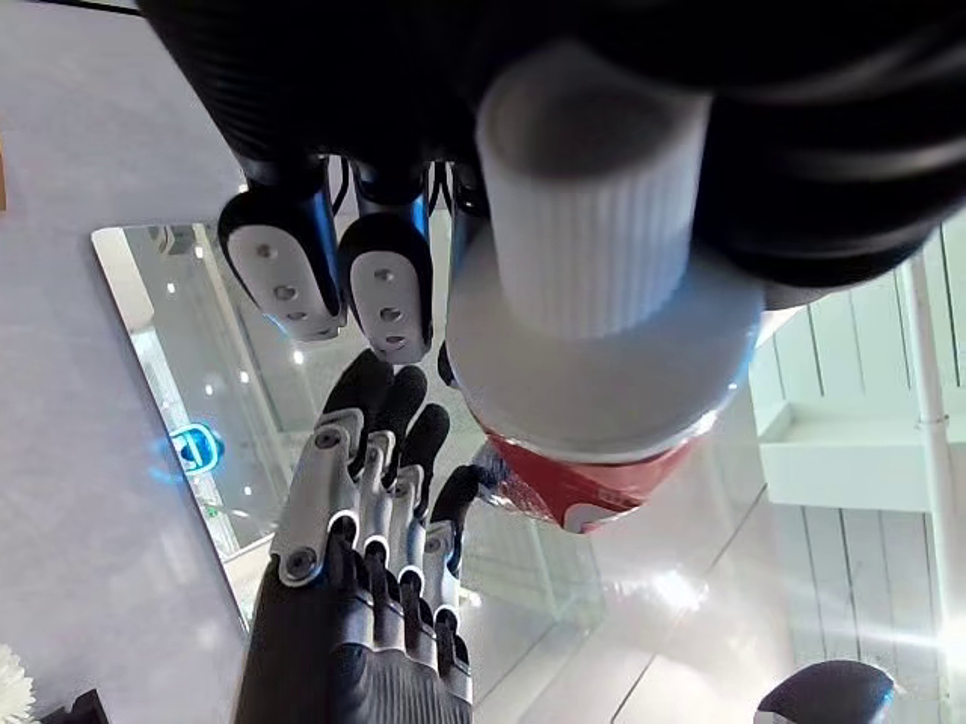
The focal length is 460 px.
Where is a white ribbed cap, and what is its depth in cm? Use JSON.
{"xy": [592, 150], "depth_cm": 4.8}
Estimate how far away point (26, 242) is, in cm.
35.2
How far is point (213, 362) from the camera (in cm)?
43.5
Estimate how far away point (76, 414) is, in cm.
36.5
